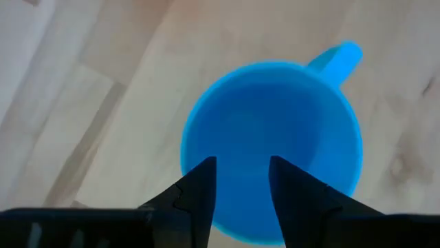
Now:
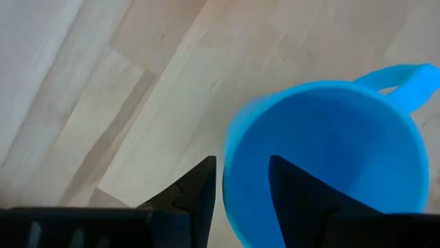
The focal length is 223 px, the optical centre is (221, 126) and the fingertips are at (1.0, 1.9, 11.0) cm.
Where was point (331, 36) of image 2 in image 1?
[281, 34]
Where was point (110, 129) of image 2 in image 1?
[83, 141]
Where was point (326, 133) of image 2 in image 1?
[282, 119]
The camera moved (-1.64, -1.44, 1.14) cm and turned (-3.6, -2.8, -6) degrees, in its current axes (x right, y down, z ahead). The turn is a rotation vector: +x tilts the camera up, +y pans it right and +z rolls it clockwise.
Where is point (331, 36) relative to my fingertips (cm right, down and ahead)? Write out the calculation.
In image 1: (281, 34)
Lens distortion: small
With the camera's turn undone = (281, 34) rotated by (3.6, 2.8, 6) degrees = (305, 23)
Parallax in x = 305 - 331 = -26 px
Pixels from centre = 305 - 221 = 84 px
Depth = (focal length · move right - pixels from centre · move ahead) / parallax = (223 · (-1.64) - 84 · 1.14) / (-26) = (-365.72 - 95.76) / (-26) = -461.48 / (-26) = 17.7 cm
Right of the camera = (x - centre x) · depth / focal length = (331 - 221) · 17.7 / 223 = 8.7 cm
Down from the camera = (y - centre y) · depth / focal length = (36 - 126) · 17.7 / 223 = -7.1 cm
From the fingertips = (right, down, depth) - fingertips = (8.7, -7.1, 17.7) - (1.0, 1.9, 11.0) = (7.7, -9.0, 6.7) cm
Between the fingers? no
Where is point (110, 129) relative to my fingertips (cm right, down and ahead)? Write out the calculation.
In image 1: (83, 141)
Lens distortion: small
With the camera's turn undone = (83, 141) rotated by (3.6, 2.8, 6) degrees = (98, 113)
Parallax in y = 113 - 129 = -16 px
Pixels from centre = 113 - 126 = -13 px
Depth = (focal length · move down - pixels from centre · move ahead) / parallax = (223 · (-1.44) - (-13) · 1.14) / (-16) = (-321.12 - (-14.82)) / (-16) = -306.3 / (-16) = 19.1 cm
Right of the camera = (x - centre x) · depth / focal length = (110 - 221) · 19.1 / 223 = -9.5 cm
Down from the camera = (y - centre y) · depth / focal length = (129 - 126) · 19.1 / 223 = 0.3 cm
From the fingertips = (right, down, depth) - fingertips = (-9.5, 0.3, 19.1) - (1.0, 1.9, 11.0) = (-10.5, -1.6, 8.1) cm
Between the fingers? no
